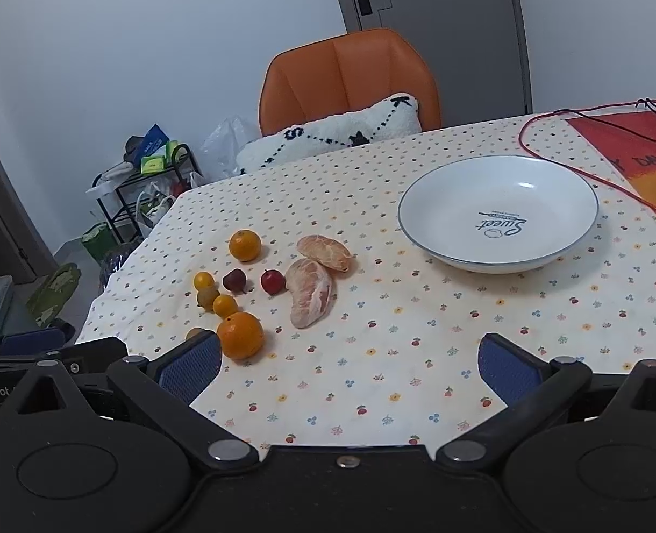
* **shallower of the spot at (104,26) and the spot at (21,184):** spot at (104,26)
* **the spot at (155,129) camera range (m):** 2.01
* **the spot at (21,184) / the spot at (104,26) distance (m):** 1.32
